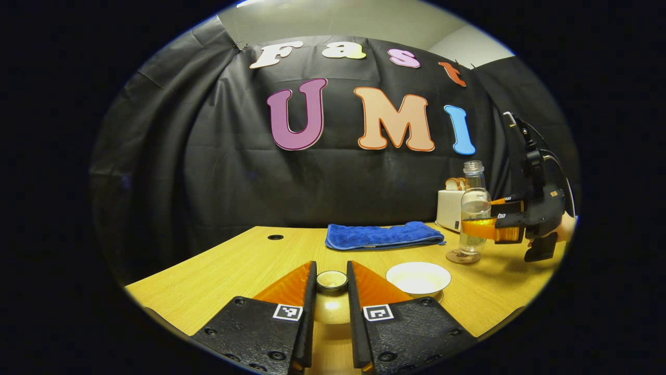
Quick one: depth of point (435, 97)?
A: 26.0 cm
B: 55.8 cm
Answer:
B
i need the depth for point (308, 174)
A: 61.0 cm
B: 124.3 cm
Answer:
A
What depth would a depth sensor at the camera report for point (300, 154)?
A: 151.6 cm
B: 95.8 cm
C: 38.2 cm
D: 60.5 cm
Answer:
D
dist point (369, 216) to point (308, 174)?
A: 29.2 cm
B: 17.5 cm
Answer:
A
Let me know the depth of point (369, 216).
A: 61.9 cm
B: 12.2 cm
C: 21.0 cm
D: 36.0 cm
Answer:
A
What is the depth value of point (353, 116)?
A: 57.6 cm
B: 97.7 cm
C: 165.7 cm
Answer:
A
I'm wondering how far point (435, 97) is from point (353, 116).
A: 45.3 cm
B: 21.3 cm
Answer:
A
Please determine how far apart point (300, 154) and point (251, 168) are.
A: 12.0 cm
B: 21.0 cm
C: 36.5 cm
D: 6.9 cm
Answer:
B
